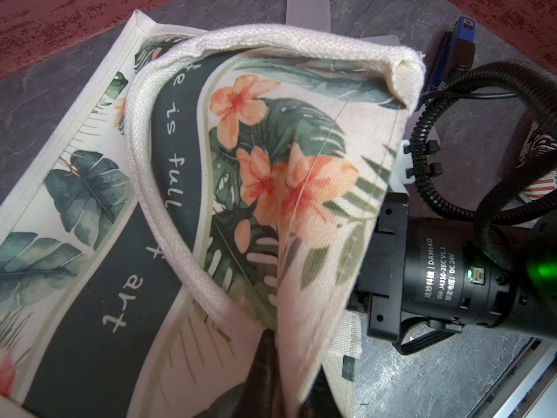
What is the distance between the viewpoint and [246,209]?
0.123m

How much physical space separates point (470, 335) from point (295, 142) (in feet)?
0.980

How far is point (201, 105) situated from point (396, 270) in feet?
0.466

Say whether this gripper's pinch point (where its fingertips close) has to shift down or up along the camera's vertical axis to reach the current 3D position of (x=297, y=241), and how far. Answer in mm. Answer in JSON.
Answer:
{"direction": "up", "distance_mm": 39}

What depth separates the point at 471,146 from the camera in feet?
1.069

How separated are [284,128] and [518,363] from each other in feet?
1.118

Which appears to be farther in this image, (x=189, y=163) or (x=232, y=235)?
(x=189, y=163)

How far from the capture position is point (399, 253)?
11.6cm

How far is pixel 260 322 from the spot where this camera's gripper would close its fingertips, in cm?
1.6

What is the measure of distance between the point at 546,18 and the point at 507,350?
0.521m

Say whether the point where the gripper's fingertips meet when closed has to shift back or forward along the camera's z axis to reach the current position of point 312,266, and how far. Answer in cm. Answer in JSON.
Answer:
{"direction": "back", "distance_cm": 1.9}

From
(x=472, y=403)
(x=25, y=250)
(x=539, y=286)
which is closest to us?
(x=539, y=286)

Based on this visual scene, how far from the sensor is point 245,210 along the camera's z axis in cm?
12.3

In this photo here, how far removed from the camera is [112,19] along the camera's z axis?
430 mm

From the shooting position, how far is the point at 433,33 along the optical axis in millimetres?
400

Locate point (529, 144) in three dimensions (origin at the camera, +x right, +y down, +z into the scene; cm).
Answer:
(33.7, -8.2, 30.3)

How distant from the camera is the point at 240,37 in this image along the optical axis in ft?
0.439

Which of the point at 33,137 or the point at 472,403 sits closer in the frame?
the point at 472,403

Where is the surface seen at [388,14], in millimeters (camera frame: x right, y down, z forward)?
(200, -331, 417)

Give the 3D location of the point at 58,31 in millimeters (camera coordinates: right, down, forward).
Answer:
(-370, -280, 402)

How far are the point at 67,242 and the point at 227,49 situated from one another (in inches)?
7.11

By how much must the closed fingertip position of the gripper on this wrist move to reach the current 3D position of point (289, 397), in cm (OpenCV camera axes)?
(0.0, -0.2, -3.1)

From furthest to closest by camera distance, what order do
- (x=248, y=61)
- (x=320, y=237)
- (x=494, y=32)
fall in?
(x=494, y=32) > (x=248, y=61) > (x=320, y=237)

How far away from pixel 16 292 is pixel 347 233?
245mm

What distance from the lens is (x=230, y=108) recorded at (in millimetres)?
131

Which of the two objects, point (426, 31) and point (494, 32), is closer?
point (426, 31)

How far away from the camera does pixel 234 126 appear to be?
0.422 ft
